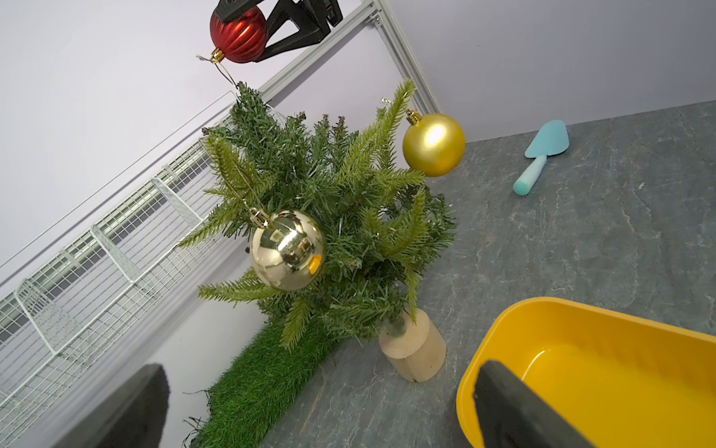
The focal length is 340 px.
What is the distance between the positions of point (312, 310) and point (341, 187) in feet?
0.398

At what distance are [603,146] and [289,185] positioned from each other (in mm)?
547

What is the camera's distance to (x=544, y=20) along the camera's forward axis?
0.640 metres

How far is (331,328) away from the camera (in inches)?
12.68

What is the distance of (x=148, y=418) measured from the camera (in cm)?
8.5

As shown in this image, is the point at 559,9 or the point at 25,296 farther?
the point at 559,9

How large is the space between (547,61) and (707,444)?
599 millimetres

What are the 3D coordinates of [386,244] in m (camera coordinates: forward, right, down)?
(0.316, 0.024, 0.016)

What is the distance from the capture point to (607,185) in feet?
1.779

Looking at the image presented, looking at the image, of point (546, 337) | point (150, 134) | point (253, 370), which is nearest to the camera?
point (546, 337)

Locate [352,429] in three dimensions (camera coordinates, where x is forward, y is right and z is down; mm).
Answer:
(474, -11, 253)

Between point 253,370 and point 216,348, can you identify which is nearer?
point 253,370

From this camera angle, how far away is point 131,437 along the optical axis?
7.7 centimetres

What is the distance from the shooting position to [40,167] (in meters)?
0.452

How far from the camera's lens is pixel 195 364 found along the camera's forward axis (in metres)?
0.633

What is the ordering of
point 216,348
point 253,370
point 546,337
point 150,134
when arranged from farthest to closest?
1. point 216,348
2. point 253,370
3. point 150,134
4. point 546,337

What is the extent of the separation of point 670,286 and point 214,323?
26.26 inches

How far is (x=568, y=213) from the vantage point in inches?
21.43

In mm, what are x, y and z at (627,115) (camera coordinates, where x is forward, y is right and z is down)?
(632, 458, -179)

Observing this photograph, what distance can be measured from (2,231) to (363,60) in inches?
30.58

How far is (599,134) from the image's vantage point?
0.636 metres

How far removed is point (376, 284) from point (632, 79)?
59.5cm

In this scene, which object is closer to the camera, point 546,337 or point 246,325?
point 546,337
